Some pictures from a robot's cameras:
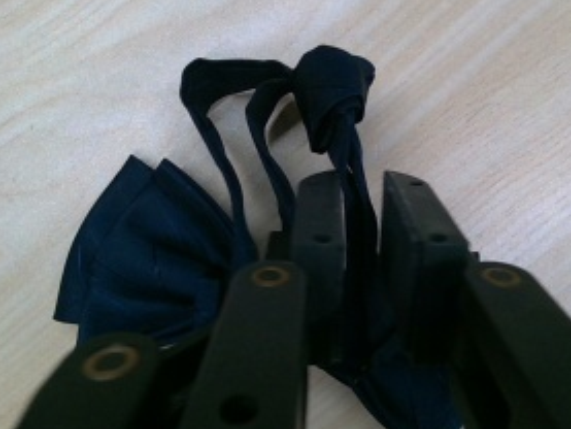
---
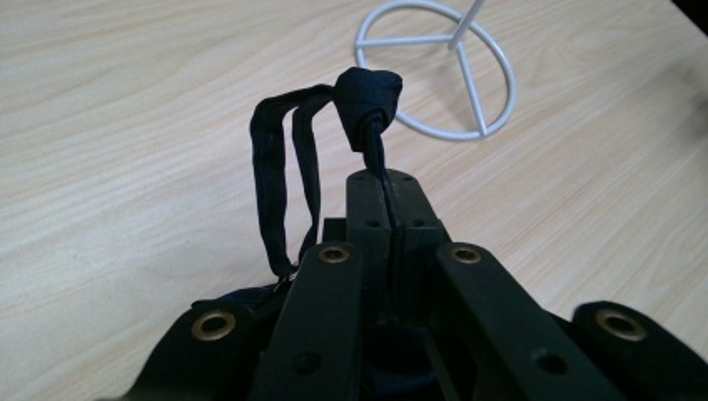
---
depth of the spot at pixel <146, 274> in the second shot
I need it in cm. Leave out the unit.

18

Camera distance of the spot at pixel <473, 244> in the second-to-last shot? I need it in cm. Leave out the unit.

13

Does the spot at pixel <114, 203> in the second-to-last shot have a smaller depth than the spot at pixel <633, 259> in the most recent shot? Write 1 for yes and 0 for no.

1

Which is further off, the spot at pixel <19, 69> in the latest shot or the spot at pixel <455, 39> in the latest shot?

spot at pixel <455, 39> in the latest shot

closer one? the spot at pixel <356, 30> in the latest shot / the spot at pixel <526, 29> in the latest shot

spot at pixel <356, 30> in the latest shot

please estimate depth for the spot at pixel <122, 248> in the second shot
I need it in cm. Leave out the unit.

18

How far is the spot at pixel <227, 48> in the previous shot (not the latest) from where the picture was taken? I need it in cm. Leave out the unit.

13

